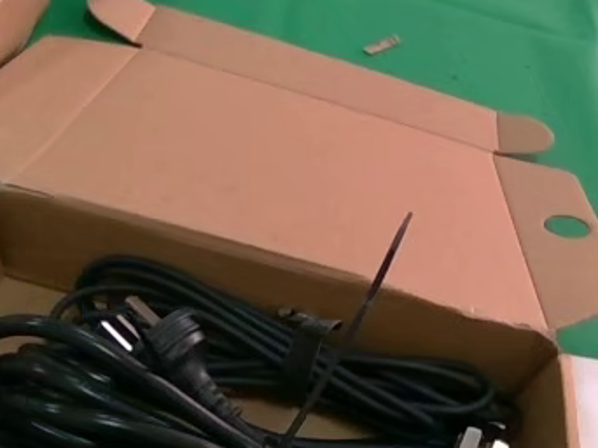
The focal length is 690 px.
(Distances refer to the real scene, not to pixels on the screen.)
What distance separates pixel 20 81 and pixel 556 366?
285 millimetres

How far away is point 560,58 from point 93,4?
35.6 centimetres

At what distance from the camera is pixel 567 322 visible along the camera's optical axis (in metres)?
0.295

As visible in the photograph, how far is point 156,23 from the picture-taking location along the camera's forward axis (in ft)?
1.434

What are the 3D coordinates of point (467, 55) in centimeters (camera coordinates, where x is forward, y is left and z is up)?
(50.7, -12.8, 12.8)

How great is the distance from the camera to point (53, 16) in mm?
424

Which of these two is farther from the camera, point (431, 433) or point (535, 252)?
point (535, 252)

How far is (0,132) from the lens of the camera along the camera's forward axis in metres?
0.306

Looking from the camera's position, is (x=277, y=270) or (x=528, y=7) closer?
(x=277, y=270)

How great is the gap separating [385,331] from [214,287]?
0.076 m

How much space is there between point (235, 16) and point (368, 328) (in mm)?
259

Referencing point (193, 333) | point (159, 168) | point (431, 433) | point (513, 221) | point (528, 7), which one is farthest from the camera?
point (528, 7)

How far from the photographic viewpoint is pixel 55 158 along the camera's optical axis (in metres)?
0.301

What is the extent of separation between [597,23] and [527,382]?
41.3 cm

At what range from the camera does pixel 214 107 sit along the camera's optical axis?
1.243 ft

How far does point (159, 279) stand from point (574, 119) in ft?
1.126

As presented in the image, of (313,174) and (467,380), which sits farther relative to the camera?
(313,174)

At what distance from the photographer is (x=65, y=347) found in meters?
0.241

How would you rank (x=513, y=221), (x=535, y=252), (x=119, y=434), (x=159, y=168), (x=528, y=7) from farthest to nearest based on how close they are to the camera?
(x=528, y=7) > (x=513, y=221) > (x=535, y=252) > (x=159, y=168) > (x=119, y=434)

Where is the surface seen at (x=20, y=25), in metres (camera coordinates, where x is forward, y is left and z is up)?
(0.379, 0.150, 0.107)

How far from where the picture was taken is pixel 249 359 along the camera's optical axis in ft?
0.952

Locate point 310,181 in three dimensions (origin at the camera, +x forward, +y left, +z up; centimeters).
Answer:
(34.2, -0.6, 2.1)

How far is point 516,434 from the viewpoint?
11.60 inches
